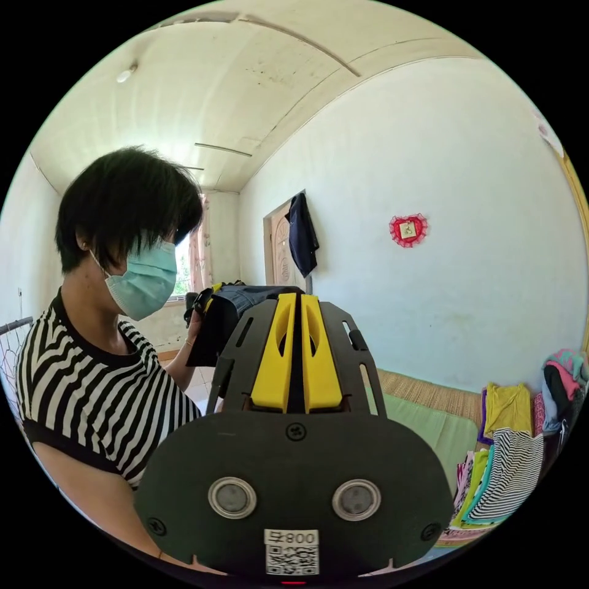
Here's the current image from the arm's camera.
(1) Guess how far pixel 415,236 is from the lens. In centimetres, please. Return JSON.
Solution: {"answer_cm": 118.6}
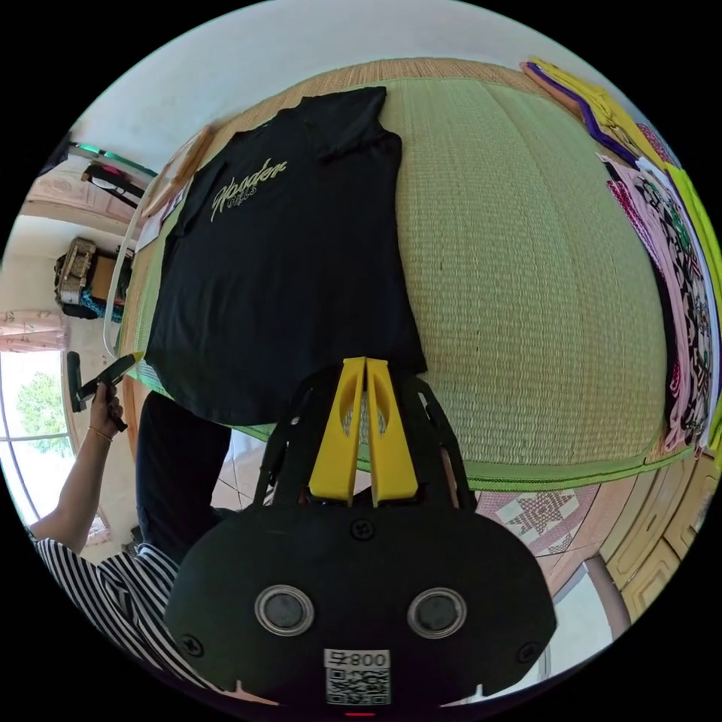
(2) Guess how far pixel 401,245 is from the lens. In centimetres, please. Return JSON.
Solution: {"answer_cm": 25.5}
